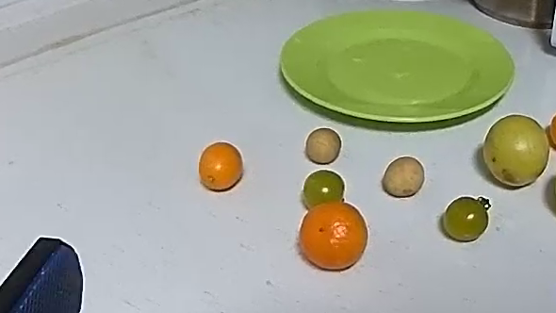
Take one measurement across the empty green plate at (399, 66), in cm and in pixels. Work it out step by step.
Actual size ≈ 21.9 cm
Opposite edges: (278, 61), (515, 75)
Size in pixels = √((515 - 278)² + (75 - 61)²) = 237 px
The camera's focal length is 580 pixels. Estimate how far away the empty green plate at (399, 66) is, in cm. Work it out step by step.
Depth = focal length × actual size / size in pixels = 580 × 21.9 / 237 = 53.6 cm
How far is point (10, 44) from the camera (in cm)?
57.9
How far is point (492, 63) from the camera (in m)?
0.54
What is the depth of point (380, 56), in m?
0.58
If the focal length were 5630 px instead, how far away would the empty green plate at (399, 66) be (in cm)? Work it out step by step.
Depth = focal length × actual size / size in pixels = 5630 × 21.9 / 237 = 520.2 cm
